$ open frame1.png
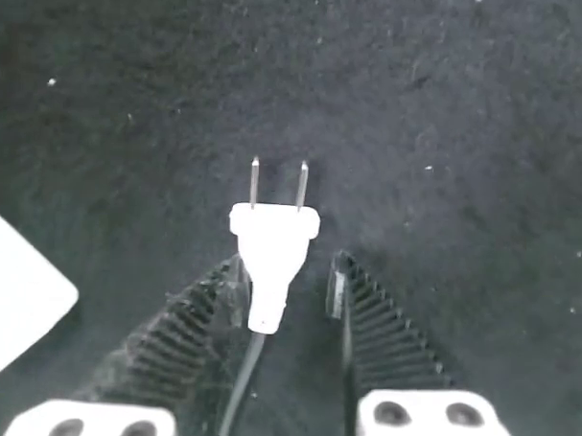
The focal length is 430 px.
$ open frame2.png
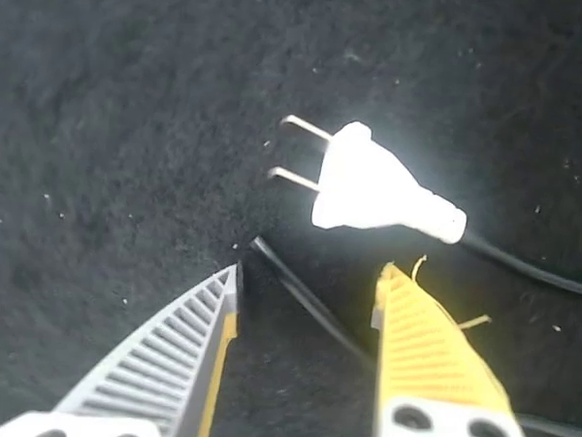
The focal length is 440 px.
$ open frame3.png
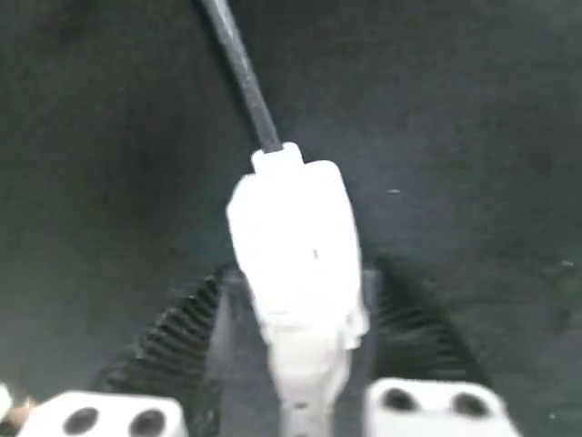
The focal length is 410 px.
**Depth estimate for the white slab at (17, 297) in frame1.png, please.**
121mm

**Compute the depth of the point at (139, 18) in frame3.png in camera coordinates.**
95mm

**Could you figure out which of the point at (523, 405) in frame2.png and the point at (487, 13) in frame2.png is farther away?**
the point at (523, 405) in frame2.png

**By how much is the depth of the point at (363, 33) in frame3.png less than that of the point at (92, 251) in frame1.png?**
34mm

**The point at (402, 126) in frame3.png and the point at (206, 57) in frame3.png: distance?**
50mm

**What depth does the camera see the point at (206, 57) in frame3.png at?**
99mm

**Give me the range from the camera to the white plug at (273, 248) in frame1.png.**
114mm

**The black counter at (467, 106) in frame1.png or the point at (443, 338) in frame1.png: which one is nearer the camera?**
the black counter at (467, 106) in frame1.png

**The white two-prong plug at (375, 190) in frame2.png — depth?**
110mm

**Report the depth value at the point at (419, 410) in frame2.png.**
75mm

